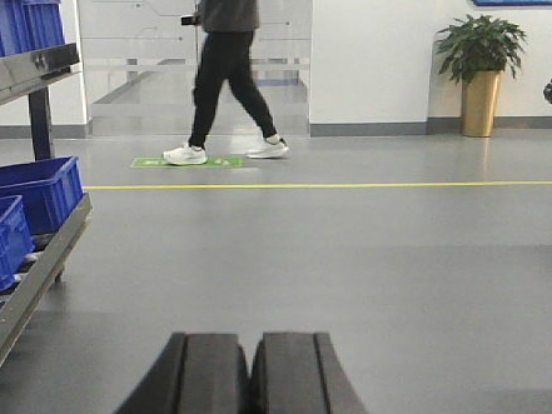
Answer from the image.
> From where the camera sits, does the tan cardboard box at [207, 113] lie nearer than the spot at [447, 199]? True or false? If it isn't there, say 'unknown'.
unknown
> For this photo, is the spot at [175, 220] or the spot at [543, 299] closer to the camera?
the spot at [543, 299]
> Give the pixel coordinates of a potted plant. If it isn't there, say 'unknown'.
[481, 49]
